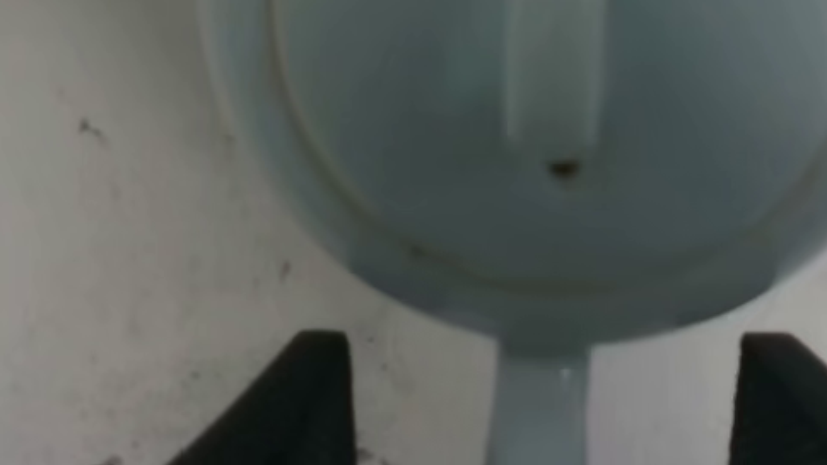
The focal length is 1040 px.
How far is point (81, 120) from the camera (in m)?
0.168
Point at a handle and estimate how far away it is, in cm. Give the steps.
Pixel: (554, 464)
Endpoints: (491, 433), (585, 434)
Span in pixels = √((585 − 491)² + (434 − 433)²) = 94 px
Actual span ≈ 1.6 cm
Distance = focal length × actual span ÷ span in pixels = 1040 × 1.6 ÷ 94 = 17.7 cm
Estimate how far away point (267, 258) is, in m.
0.171
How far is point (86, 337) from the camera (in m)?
0.176
